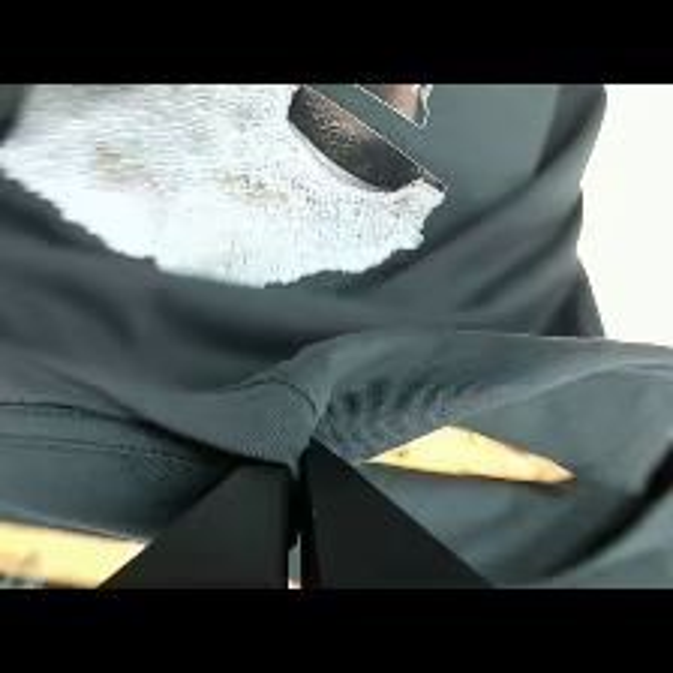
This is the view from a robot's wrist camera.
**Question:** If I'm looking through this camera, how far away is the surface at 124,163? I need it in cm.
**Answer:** 22.3 centimeters

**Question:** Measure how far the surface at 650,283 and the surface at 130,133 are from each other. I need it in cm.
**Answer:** 20.4 centimeters

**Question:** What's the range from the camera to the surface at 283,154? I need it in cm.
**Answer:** 22.4 centimeters

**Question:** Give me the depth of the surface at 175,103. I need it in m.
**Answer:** 0.220 meters

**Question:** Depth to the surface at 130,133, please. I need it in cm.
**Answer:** 22.1 centimeters

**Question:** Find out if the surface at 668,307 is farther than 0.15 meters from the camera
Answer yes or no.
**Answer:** yes

